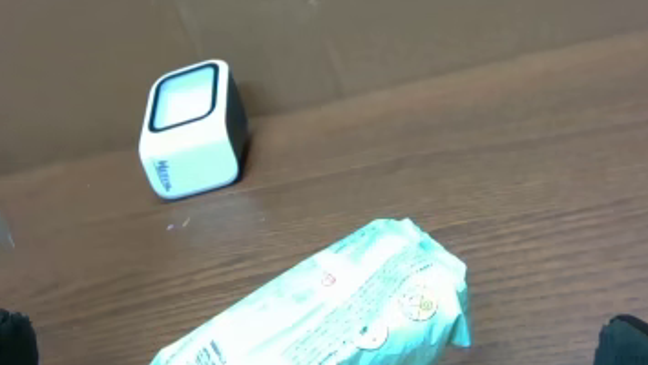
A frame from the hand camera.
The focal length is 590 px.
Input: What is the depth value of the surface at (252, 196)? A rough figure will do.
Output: 53 cm
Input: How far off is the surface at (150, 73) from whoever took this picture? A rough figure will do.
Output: 68 cm
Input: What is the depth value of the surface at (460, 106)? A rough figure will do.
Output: 54 cm
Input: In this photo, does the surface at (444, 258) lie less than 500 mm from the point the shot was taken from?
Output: yes
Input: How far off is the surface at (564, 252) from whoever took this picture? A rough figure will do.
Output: 35 cm
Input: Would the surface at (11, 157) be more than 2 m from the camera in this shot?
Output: no
